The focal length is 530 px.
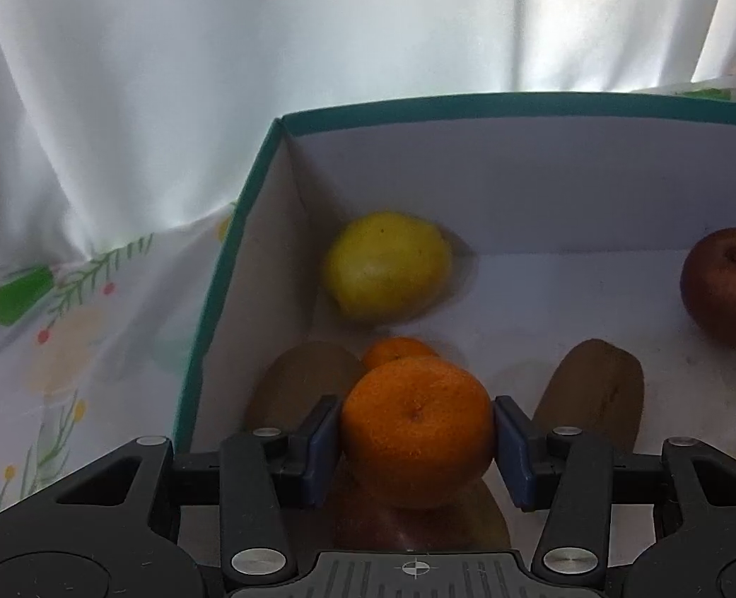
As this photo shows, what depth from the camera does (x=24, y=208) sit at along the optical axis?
0.995 feet

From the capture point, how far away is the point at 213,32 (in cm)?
26.0

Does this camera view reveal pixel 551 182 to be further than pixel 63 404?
No

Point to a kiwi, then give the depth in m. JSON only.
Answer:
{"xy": [300, 379], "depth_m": 0.194}

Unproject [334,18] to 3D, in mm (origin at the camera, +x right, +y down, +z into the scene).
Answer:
(-22, -163, 277)

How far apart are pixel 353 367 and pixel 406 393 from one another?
7.9 cm

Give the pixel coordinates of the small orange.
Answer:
(397, 352)

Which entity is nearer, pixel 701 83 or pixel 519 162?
pixel 519 162

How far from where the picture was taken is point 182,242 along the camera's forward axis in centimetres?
34.9

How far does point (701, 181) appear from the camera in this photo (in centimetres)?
23.6

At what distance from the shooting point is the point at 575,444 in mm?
95

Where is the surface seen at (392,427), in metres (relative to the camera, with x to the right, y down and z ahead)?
(0.006, 0.031, 0.125)

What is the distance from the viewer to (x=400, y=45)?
0.30 meters

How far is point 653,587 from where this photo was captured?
0.05 metres

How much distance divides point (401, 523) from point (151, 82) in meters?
0.26

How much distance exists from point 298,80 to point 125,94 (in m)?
0.11

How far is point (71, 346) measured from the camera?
31.0cm

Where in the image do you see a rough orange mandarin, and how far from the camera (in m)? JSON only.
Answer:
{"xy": [413, 415], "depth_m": 0.126}

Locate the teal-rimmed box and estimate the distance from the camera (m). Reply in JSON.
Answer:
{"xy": [539, 101], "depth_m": 0.219}

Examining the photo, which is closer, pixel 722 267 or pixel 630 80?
pixel 722 267

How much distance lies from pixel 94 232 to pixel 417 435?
0.31 meters
